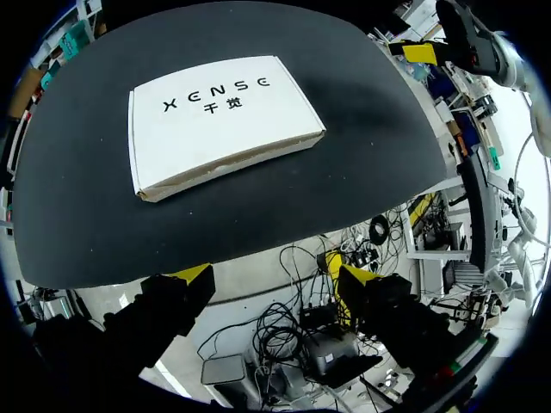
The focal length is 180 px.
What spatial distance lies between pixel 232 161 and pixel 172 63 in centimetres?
23.2

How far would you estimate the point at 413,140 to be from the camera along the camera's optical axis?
0.979 feet

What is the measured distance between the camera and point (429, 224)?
121.4 cm

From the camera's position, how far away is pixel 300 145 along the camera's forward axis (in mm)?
196

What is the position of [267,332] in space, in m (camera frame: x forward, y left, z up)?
(0.737, 0.048, -0.651)

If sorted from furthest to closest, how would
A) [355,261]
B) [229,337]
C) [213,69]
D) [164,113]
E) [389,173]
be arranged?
[355,261] > [229,337] > [389,173] > [213,69] > [164,113]

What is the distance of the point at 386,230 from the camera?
112.7 centimetres

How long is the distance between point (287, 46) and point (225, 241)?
1.178ft

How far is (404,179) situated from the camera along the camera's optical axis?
0.262m

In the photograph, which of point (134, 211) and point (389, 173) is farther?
point (389, 173)

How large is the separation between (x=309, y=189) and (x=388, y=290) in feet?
0.517

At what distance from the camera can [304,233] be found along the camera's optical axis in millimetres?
198

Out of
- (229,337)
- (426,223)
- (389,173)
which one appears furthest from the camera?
(426,223)

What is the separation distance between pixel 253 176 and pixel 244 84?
106 millimetres

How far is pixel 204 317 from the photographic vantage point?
70.2cm

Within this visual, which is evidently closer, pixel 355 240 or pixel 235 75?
pixel 235 75

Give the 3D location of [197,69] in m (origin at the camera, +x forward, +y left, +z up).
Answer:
(0.160, 0.096, 0.161)

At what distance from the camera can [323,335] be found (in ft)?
2.380

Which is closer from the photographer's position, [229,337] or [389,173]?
[389,173]

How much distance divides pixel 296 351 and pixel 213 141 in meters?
1.067

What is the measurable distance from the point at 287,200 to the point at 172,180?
0.119 m

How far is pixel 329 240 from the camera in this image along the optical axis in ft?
3.275

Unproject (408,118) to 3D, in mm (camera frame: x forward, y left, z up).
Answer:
(313, -312, 199)
